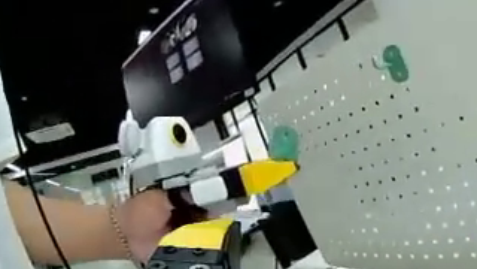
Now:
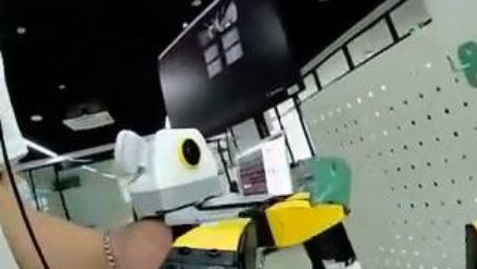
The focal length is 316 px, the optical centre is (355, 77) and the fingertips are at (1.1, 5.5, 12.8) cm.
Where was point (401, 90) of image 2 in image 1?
[349, 88]
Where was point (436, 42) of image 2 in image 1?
[377, 42]
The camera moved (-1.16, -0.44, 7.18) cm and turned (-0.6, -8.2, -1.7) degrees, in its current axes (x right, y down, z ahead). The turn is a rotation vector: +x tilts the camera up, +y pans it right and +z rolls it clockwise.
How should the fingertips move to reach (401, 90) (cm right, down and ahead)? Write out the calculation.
In image 1: (349, 88)
Lens distortion: small
Without the rotation = (349, 88) rotated by (0.6, 8.2, 1.7) degrees = (394, 85)
Parallax in x = 394 − 401 = -7 px, too small to triangulate
Depth ≈ 36.7 cm
Right of the camera = (x − centre x) × depth / focal length = (401 − 355) × 36.7 / 316 = 5.3 cm
Down from the camera = (y − centre y) × depth / focal length = (90 − 77) × 36.7 / 316 = 1.5 cm
Offset = (right, down, depth) − fingertips = (5.3, 1.5, 36.7) − (1.1, 5.5, 12.8) = (4.2, -4.0, 23.9) cm
Would closing now pinch that exact spot? no
